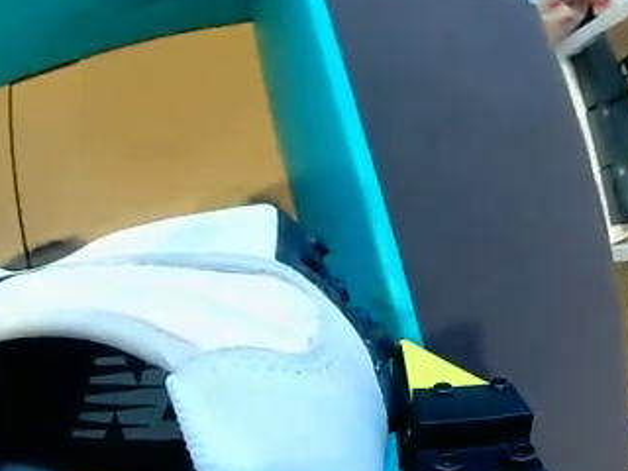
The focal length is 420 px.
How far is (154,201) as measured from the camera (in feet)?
0.905

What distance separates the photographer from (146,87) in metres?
0.275

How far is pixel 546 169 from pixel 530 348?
0.174 m

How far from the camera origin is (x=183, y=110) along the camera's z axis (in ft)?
0.923

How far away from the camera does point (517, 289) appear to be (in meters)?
0.335

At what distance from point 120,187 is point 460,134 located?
0.278 meters

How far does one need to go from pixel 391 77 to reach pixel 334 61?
0.588 ft

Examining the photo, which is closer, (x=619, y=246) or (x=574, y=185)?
(x=574, y=185)

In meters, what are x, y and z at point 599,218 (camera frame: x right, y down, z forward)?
(0.302, -0.011, 0.365)

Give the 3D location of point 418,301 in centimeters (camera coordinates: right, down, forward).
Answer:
(8.2, 5.3, 31.7)

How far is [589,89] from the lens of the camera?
113.1cm

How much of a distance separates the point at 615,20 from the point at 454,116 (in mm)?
1085

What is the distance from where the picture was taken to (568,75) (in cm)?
118.0

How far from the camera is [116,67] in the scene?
0.270 meters

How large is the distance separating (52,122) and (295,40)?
20.1cm

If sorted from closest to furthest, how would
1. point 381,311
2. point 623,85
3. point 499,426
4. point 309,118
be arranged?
point 499,426 → point 381,311 → point 309,118 → point 623,85

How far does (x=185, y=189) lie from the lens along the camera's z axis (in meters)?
0.281

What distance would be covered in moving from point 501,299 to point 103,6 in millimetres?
383

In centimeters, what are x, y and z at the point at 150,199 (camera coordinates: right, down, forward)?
(-11.6, -2.3, 27.5)

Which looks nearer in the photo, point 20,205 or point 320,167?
point 320,167

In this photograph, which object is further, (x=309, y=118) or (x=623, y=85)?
(x=623, y=85)

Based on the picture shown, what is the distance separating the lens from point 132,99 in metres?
0.273

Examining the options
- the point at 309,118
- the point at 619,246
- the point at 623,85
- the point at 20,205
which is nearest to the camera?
the point at 309,118
